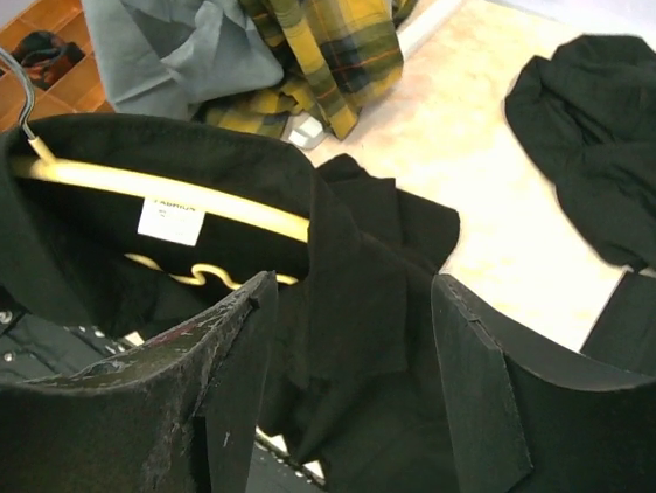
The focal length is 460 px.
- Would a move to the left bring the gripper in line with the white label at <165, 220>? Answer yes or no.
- Yes
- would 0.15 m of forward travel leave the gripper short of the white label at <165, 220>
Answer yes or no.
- No
